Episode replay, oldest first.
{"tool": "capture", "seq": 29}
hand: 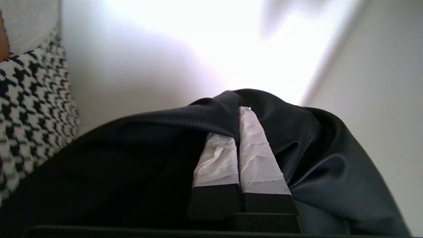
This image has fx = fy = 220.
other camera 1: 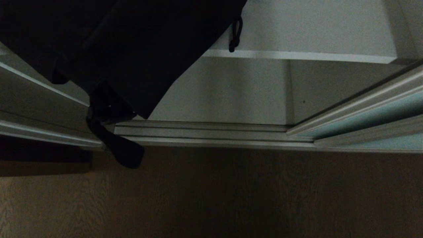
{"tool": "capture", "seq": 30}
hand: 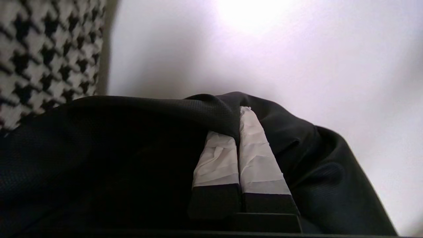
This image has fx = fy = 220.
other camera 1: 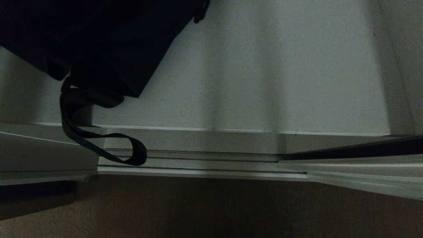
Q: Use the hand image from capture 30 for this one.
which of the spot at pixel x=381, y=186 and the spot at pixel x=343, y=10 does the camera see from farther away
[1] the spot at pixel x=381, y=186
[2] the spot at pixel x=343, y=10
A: 1
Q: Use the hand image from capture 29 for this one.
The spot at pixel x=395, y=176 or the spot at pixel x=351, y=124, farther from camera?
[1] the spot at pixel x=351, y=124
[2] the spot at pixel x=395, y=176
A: 1
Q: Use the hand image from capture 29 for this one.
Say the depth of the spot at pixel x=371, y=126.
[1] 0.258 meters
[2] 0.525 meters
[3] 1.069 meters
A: 2
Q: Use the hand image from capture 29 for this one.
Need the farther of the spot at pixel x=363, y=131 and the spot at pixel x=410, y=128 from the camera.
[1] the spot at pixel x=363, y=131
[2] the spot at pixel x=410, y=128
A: 1
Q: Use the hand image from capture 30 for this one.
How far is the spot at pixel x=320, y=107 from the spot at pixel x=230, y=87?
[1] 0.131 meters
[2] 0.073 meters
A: 1
